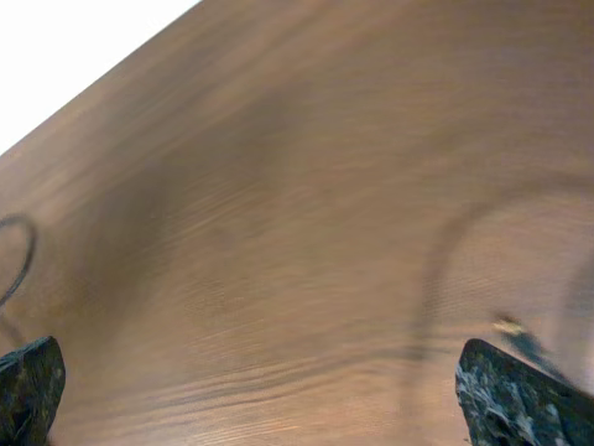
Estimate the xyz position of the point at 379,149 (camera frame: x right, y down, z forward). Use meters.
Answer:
(0.069, -0.063, 0.349)

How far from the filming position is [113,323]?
43.9cm

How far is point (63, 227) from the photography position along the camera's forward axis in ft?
1.599

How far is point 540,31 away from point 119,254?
1.461 feet

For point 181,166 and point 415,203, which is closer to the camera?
point 415,203

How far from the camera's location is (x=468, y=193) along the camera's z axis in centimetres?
32.0

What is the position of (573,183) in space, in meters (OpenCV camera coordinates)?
(0.192, -0.027, 0.297)

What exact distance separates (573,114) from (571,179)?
4.6 centimetres

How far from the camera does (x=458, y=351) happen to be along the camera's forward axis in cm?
31.1

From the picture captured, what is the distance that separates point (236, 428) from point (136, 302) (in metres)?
0.170

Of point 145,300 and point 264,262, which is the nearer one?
point 264,262

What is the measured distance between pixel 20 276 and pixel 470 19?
0.593 meters

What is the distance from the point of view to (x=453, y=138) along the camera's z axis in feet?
1.078

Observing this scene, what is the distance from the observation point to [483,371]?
9.0 cm

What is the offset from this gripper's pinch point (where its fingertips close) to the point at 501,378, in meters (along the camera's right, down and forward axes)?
(0.049, -0.004, -0.011)

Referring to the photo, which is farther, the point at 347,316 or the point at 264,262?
the point at 264,262

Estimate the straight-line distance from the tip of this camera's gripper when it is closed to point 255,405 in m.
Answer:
0.304

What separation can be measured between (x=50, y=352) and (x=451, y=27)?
363 mm

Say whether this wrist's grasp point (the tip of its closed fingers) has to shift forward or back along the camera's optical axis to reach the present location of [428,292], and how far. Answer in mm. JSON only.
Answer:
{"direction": "forward", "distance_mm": 229}

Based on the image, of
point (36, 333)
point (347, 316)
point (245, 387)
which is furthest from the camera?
point (36, 333)

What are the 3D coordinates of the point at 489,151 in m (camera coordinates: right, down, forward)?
(0.145, -0.054, 0.318)

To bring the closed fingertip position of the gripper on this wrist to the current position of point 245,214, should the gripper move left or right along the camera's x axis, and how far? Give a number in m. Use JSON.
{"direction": "left", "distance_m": 0.042}

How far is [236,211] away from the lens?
394mm

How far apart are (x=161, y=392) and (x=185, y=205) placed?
19.6 cm

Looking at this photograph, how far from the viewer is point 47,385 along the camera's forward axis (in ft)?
0.279

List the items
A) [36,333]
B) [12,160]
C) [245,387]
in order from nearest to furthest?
[245,387], [36,333], [12,160]

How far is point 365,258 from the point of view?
1.127 feet
